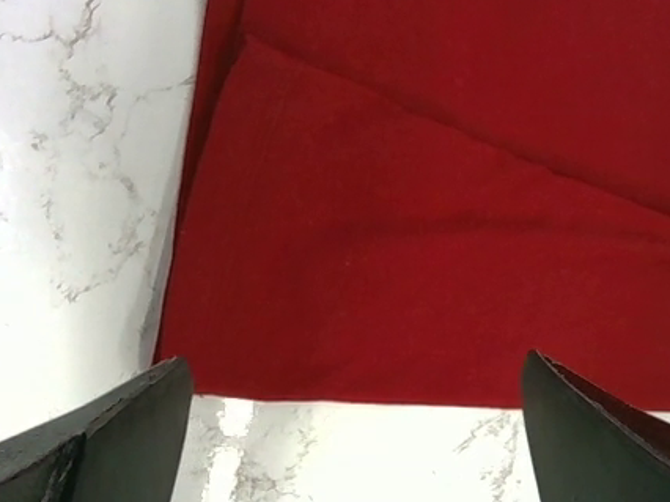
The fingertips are 5 inches off the table.
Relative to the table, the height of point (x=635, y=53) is 0 inches.
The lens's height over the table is 10 inches.
